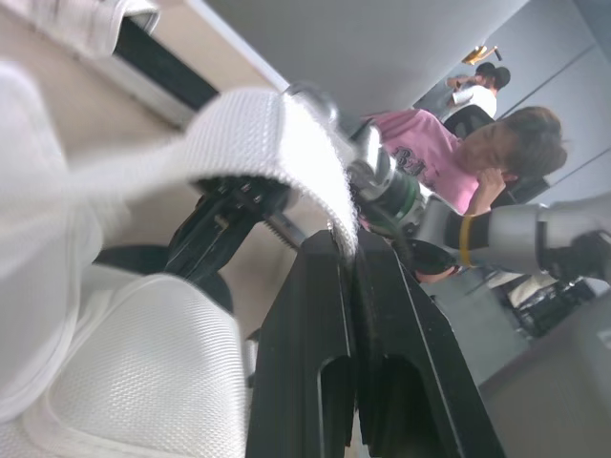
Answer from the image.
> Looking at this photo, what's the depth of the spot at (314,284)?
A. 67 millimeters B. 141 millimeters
A
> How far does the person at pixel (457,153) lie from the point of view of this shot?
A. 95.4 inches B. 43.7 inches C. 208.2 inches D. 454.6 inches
B
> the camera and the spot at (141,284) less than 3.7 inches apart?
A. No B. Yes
A
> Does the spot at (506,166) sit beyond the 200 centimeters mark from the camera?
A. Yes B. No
B
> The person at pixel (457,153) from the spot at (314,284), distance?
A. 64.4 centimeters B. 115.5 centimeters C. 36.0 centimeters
B
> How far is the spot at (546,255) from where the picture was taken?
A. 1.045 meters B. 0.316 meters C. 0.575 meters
B
